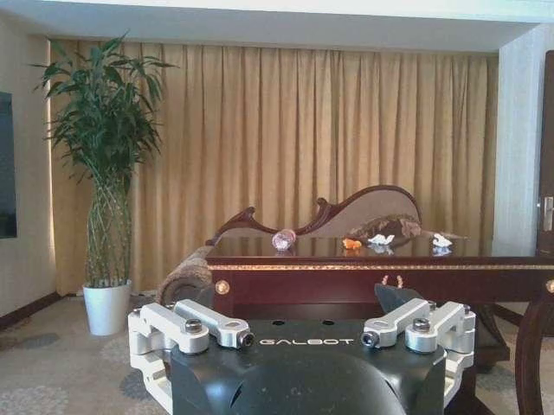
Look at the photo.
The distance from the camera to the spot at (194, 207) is 3172 mm.
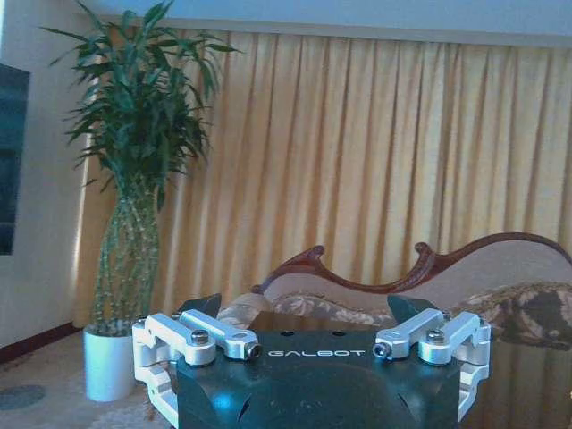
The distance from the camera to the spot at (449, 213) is 2399 mm.
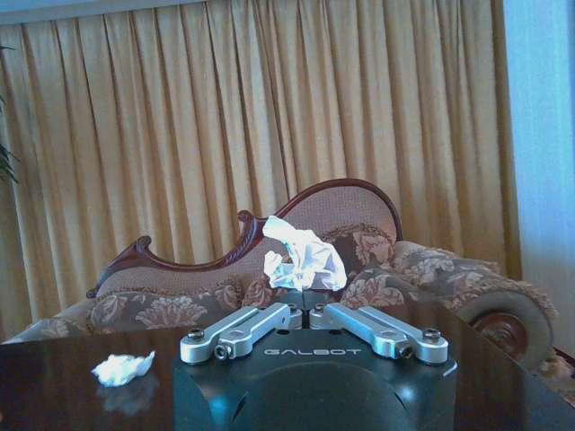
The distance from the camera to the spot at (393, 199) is 2384 mm.
